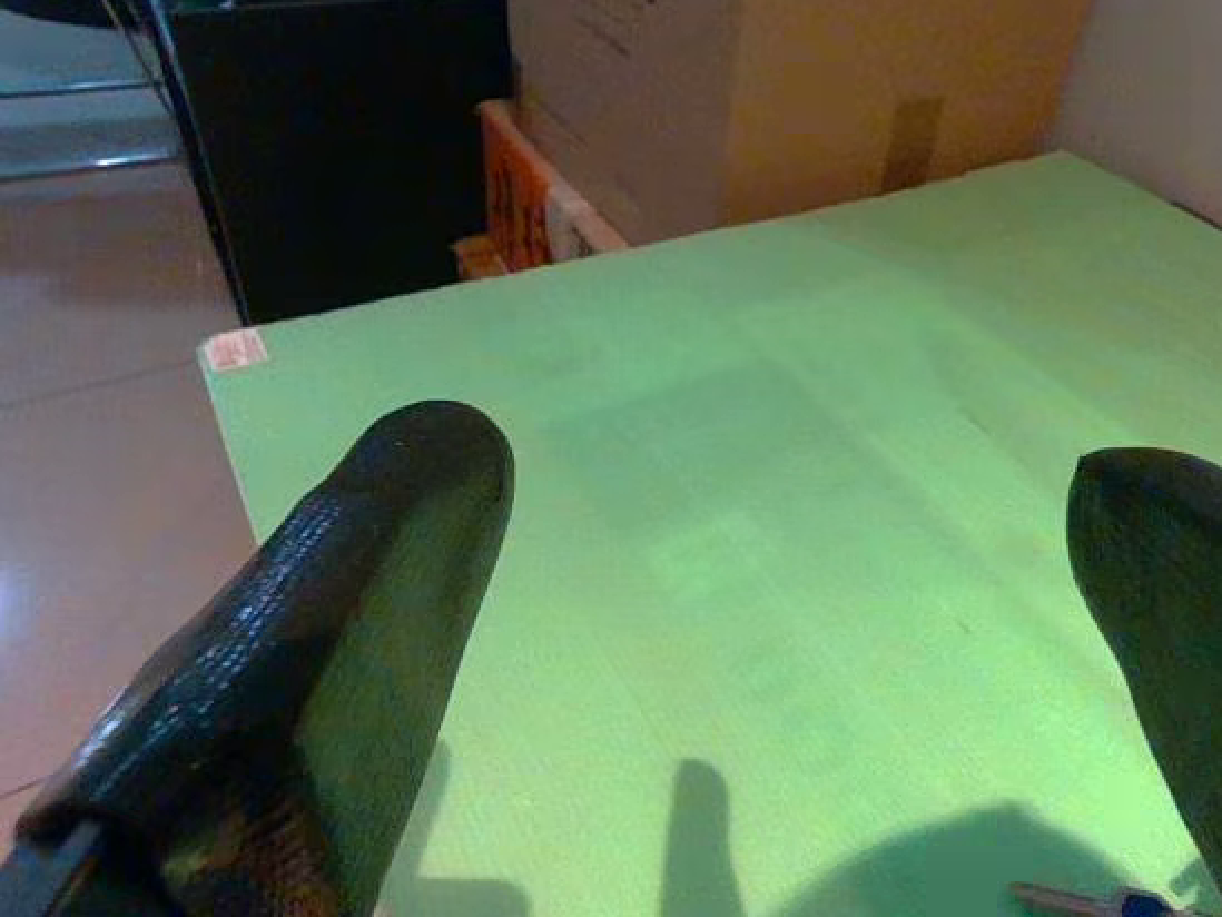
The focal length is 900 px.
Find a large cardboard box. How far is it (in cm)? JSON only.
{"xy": [760, 32], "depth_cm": 50.6}
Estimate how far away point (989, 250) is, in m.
0.552
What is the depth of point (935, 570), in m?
0.335
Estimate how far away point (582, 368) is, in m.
0.410
